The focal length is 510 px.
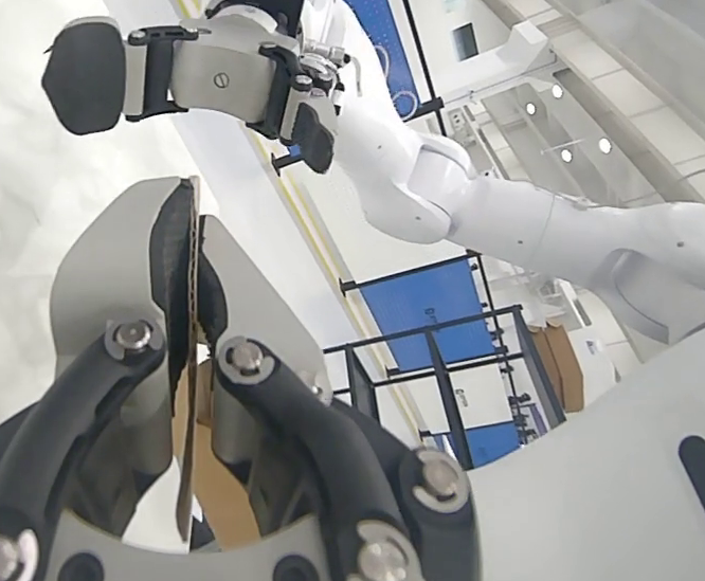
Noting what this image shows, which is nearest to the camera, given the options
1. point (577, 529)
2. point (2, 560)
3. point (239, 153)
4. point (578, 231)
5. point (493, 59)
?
point (2, 560)

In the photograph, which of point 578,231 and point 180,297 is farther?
point 578,231

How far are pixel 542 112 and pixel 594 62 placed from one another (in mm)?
693

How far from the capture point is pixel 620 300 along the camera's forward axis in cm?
62.6

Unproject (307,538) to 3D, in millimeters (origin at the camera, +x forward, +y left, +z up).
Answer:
(68, 6, -31)

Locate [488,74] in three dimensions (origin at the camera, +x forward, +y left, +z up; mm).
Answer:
(5848, -1473, 2336)

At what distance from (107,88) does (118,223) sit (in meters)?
0.165

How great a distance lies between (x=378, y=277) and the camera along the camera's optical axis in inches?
164.23

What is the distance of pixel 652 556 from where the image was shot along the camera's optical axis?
0.444 m

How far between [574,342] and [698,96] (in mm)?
3942

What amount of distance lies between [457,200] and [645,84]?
5.779 metres

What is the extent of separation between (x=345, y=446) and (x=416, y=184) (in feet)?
1.499

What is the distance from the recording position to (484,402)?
4.355 metres

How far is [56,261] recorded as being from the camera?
0.352 m

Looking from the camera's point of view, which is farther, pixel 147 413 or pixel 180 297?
pixel 180 297

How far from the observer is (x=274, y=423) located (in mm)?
82

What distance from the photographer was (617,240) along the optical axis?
592 mm

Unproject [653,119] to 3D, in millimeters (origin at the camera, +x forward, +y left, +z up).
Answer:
(5212, -2665, 1553)

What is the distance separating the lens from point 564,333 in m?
2.109

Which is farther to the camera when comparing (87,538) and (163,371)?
(163,371)

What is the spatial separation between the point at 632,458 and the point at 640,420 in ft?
0.103

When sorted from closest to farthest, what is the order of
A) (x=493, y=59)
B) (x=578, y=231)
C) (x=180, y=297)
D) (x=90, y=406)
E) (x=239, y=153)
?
(x=90, y=406)
(x=180, y=297)
(x=578, y=231)
(x=239, y=153)
(x=493, y=59)

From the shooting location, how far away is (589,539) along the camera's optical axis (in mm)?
479
